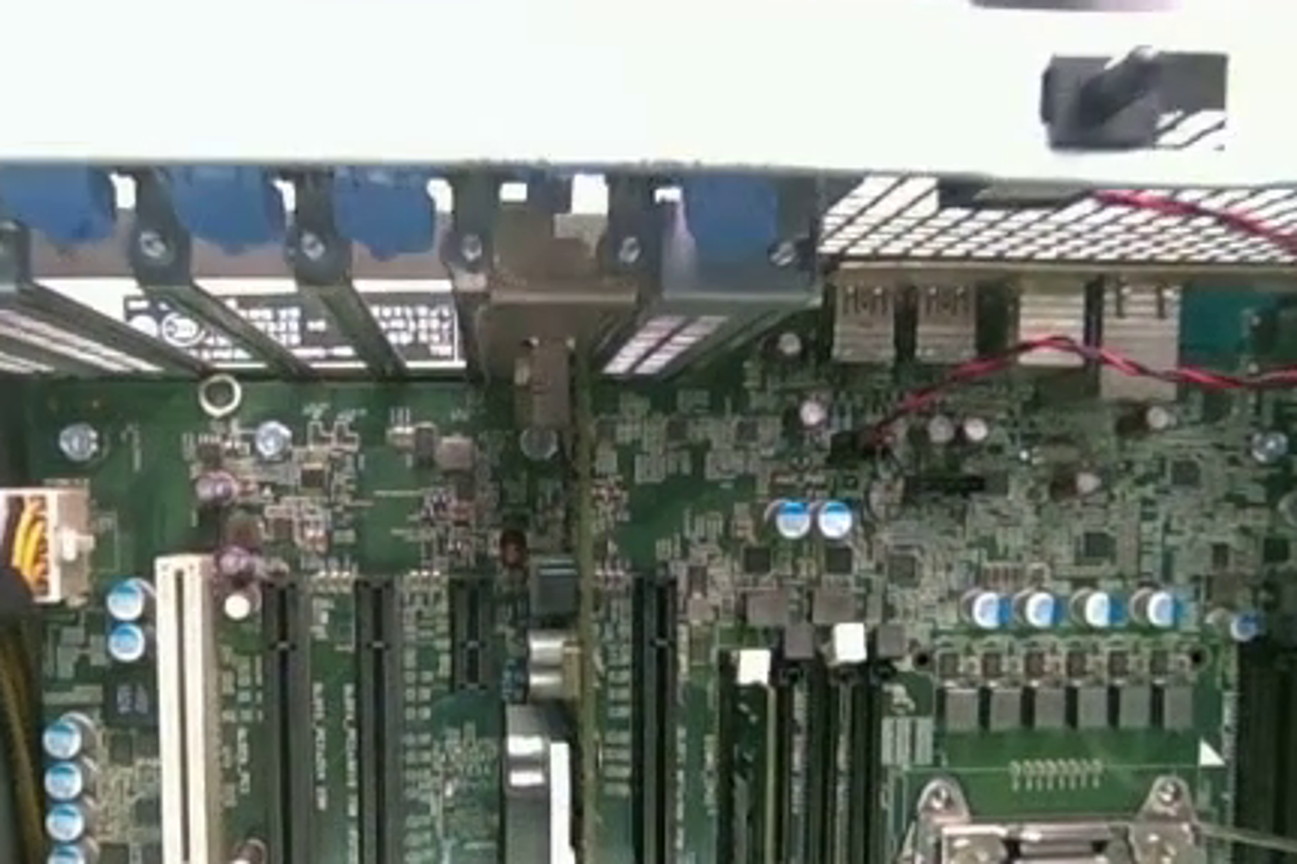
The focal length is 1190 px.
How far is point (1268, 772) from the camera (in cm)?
27.9
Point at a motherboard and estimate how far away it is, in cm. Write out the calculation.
Pixel: (853, 657)
Opposite edges: (51, 720), (1237, 710)
Apparent size = sqrt((1237 - 51)^2 + (720 - 710)^2) = 1186 px
Real size ≈ 27.2 cm
Depth = focal length * real size / apparent size = 1190 * 27.2 / 1186 = 27.3 cm
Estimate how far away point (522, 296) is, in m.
0.157
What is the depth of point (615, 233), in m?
0.155
